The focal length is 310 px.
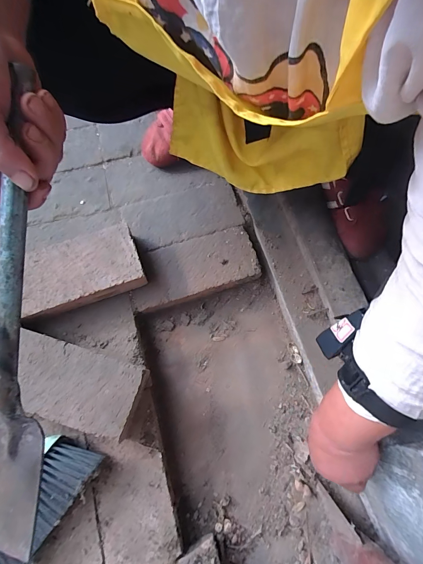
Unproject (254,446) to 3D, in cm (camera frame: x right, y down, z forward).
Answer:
(7.2, 27.5, 53.0)

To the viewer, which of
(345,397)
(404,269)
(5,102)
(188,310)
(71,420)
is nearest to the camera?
(5,102)

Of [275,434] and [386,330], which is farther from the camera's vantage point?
[275,434]

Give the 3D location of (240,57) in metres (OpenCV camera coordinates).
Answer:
(0.019, -0.141, 0.190)

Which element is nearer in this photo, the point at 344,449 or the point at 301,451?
the point at 344,449

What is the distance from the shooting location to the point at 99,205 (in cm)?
61.0

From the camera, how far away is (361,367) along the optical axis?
290mm

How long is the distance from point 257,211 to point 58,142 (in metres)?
0.413

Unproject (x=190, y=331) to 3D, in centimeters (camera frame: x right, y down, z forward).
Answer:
(-3.9, 9.1, 58.7)

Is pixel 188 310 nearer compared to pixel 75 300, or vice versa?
pixel 75 300

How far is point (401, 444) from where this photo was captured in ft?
1.147

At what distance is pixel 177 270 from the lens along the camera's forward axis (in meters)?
0.570

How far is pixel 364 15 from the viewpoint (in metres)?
0.129

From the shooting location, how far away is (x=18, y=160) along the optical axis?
0.709 feet

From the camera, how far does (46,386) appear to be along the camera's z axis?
467 mm

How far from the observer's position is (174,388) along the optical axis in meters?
0.559

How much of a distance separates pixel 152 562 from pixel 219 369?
27.6 centimetres

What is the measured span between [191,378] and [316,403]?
0.725 ft

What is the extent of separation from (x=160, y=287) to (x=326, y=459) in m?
0.357

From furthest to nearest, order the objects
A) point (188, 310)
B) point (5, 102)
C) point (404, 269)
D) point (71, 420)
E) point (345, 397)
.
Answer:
point (188, 310), point (71, 420), point (345, 397), point (404, 269), point (5, 102)

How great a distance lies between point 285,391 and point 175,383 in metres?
0.195

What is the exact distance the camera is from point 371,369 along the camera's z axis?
0.922 ft

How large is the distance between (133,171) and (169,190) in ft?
0.286
